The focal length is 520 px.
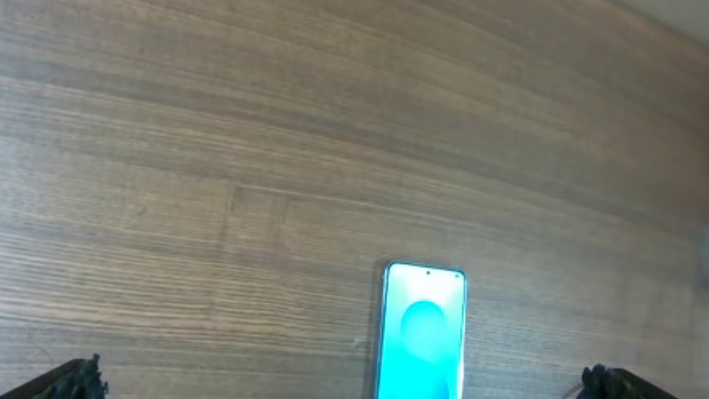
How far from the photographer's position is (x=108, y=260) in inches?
12.13

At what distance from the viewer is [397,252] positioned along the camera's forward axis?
39.2cm

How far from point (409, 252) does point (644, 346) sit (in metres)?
0.27

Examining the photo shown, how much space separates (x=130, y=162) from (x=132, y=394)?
0.14m

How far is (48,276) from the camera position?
29.4 centimetres

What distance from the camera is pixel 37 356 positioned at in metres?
0.28

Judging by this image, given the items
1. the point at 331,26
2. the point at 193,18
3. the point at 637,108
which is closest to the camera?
the point at 193,18

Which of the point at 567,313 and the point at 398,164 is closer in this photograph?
the point at 398,164

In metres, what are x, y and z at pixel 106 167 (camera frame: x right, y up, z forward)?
(-0.151, 0.020, 0.316)

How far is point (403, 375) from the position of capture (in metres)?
0.37

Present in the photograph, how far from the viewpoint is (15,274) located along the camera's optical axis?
287 millimetres

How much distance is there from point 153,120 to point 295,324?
0.16 meters

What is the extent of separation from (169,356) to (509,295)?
10.56 inches

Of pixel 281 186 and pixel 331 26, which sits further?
pixel 331 26

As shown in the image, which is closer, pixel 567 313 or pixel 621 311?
pixel 567 313

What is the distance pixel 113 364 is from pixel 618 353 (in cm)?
42.4

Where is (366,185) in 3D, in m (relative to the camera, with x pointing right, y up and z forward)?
(0.009, 0.011, 0.390)

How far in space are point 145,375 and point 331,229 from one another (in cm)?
15.1

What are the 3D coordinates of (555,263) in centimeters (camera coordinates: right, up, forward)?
(17.8, -5.7, 45.9)

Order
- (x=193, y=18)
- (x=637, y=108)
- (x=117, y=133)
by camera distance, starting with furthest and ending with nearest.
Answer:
(x=637, y=108) → (x=193, y=18) → (x=117, y=133)

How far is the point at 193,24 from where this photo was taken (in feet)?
1.16

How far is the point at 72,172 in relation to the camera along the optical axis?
0.31 m

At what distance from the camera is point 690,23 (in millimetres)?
581
